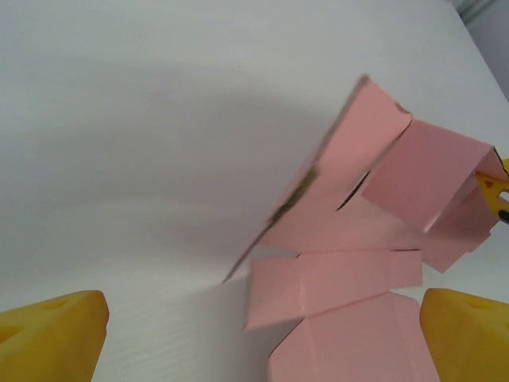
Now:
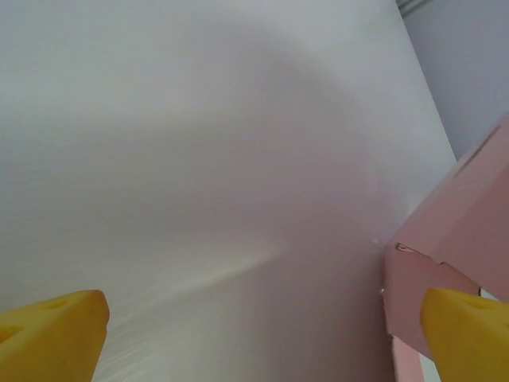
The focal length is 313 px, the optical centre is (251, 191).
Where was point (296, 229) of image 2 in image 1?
[287, 252]
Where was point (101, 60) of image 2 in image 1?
[132, 151]
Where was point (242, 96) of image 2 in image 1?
[240, 151]
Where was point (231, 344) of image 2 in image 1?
[216, 335]
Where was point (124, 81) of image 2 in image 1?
[146, 161]
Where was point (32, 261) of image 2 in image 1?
[89, 274]
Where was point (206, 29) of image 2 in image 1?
[211, 107]
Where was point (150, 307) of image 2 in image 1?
[157, 304]
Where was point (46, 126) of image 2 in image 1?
[99, 198]
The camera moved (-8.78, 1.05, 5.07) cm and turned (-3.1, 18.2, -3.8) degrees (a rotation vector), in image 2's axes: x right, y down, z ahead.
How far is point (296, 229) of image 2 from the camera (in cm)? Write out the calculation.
In image 1: (287, 252)
Lens distortion: small
With the camera's turn undone = (287, 252) rotated by (3.1, -18.2, 3.8) degrees = (183, 234)
Shift in x = 183 - 296 = -113 px
Pixels from centre = 183 - 251 = -68 px
Depth = (focal length * move right - pixels from centre * move ahead) / shift = (313 * (-8.78) - (-68) * 5.07) / (-113) = (-2748.14 - (-344.76)) / (-113) = -2403.38 / (-113) = 21.3 cm
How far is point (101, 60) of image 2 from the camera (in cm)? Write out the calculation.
In image 1: (132, 151)
Lens distortion: small
With the camera's turn undone = (132, 151) rotated by (3.1, -18.2, 3.8) degrees = (0, 110)
Shift in x = 0 - 101 = -101 px
Pixels from centre = 0 - 251 = -251 px
Depth = (focal length * move right - pixels from centre * move ahead) / shift = (313 * (-8.78) - (-251) * 5.07) / (-101) = (-2748.14 - (-1272.57)) / (-101) = -1475.57 / (-101) = 14.6 cm
